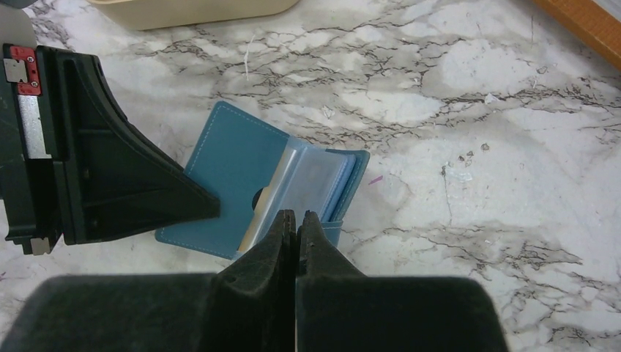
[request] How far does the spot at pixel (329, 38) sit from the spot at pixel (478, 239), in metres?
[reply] 0.193 metres.
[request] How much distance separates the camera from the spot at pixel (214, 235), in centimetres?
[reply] 22.8 centimetres.
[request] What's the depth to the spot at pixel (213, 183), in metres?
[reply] 0.216 metres.
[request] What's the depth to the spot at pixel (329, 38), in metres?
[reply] 0.259 metres.
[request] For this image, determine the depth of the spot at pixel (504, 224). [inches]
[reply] 9.0 inches.
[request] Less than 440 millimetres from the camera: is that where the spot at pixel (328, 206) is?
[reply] Yes.
